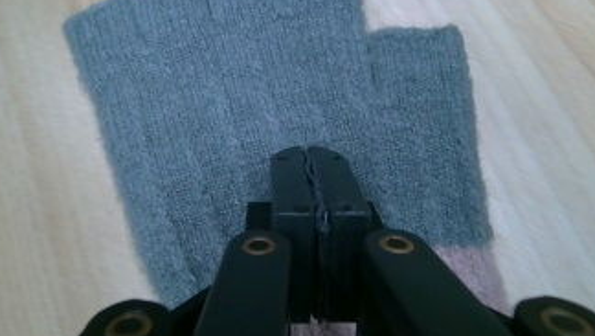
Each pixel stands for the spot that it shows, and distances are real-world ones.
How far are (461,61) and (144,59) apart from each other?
0.096 metres

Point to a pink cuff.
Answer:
(471, 281)

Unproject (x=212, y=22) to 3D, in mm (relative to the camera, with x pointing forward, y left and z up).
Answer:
(120, 26, 45)

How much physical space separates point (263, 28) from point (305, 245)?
71 mm

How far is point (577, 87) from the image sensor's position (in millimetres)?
119

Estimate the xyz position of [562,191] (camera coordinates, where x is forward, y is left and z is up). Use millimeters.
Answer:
(116, -74, -7)

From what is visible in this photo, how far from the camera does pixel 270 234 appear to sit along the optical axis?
2.94 inches

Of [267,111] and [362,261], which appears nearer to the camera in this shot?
[362,261]

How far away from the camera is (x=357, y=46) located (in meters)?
0.103

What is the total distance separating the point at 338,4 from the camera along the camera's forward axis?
0.397ft

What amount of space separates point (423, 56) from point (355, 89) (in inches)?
0.92

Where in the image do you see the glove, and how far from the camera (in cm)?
(250, 98), 9.9 cm

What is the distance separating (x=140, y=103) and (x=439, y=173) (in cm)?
8.1

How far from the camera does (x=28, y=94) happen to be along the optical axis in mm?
119

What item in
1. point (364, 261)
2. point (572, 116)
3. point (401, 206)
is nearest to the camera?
point (364, 261)

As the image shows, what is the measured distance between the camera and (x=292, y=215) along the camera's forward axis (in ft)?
0.252

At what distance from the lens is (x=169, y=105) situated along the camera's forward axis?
9.8cm

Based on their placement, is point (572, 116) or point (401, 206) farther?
point (572, 116)

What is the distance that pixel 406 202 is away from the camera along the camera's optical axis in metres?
0.097
